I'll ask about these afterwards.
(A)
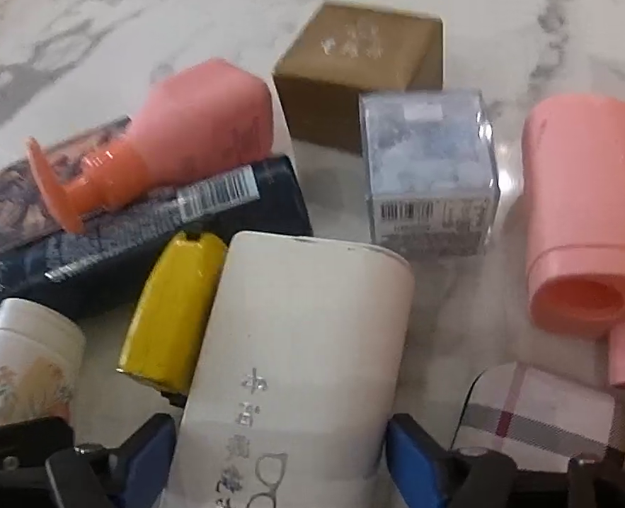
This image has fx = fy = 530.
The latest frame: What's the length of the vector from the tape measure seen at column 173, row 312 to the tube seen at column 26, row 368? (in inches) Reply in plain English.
I get 2.6 inches.

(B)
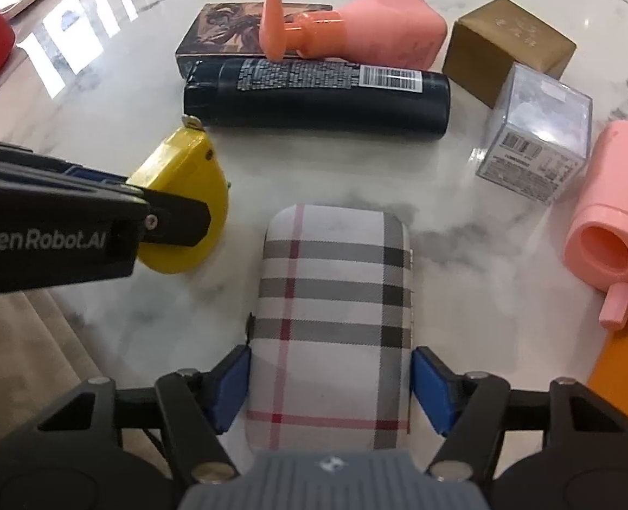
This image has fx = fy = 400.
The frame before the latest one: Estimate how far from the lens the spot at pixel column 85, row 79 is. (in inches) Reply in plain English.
The depth is 12.1 inches.

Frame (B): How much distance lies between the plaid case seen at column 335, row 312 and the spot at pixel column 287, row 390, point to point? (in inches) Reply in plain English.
Roughly 1.2 inches.

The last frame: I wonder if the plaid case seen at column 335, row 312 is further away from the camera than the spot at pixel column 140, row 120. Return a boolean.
False

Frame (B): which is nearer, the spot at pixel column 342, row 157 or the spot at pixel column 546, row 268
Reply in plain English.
The spot at pixel column 546, row 268.

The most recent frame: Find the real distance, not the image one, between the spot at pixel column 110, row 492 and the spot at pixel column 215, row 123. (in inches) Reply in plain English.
My estimate is 7.2 inches.

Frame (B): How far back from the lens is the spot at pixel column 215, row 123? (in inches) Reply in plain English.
The spot at pixel column 215, row 123 sits about 7.8 inches away.

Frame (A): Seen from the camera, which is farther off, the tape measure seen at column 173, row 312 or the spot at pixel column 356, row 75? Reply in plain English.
The spot at pixel column 356, row 75, by depth.

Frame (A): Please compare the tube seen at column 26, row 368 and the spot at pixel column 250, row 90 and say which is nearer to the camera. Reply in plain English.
That would be the tube seen at column 26, row 368.

